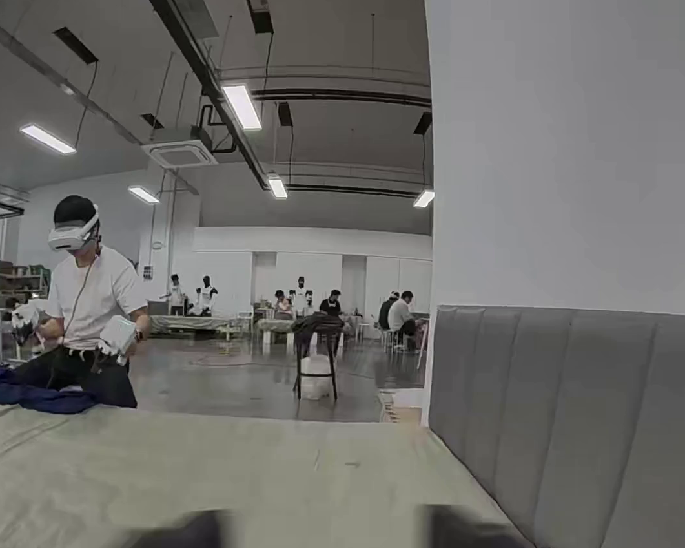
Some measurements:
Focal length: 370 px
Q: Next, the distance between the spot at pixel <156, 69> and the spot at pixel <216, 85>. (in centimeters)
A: About 276.9 centimeters
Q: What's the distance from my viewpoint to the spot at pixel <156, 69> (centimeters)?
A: About 581.9 centimeters
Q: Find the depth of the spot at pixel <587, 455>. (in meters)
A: About 0.371 meters
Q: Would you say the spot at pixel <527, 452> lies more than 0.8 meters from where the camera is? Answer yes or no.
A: No
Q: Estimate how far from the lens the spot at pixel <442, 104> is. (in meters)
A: About 1.538 meters
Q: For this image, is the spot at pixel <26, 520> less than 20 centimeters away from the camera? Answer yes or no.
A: No
